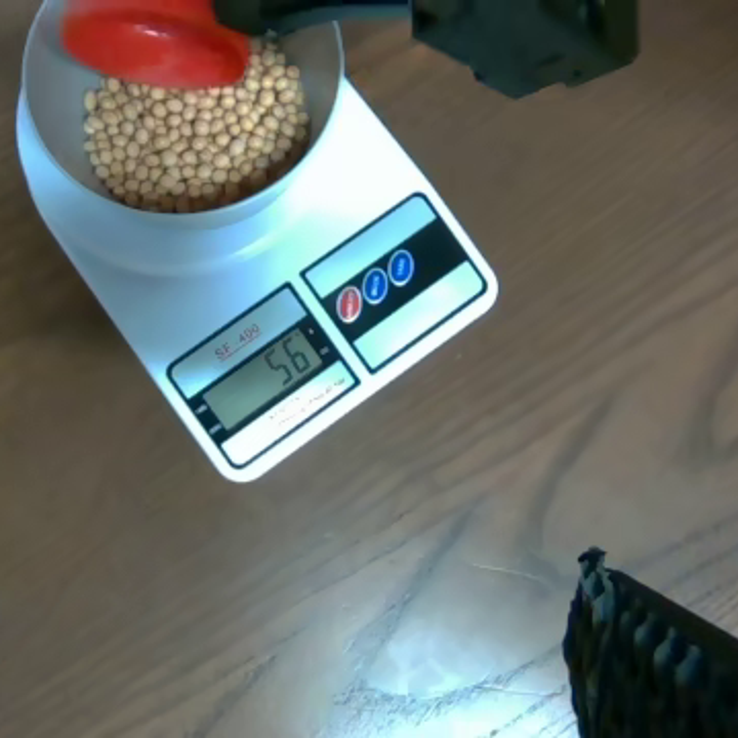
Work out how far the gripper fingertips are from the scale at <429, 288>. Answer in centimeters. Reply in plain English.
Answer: Close to 22.7 centimetres.
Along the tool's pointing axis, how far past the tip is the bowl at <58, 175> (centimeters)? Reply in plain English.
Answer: About 18.9 centimetres along the axis.
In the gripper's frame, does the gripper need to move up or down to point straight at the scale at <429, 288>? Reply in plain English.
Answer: For pointing at the scale at <429, 288>, the required vertical shift in gripper coordinates is down.
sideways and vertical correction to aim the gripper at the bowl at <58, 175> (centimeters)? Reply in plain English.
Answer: Approximately 8.5 centimetres to the left and 2.7 centimetres up.
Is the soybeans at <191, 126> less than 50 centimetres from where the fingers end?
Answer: Yes.
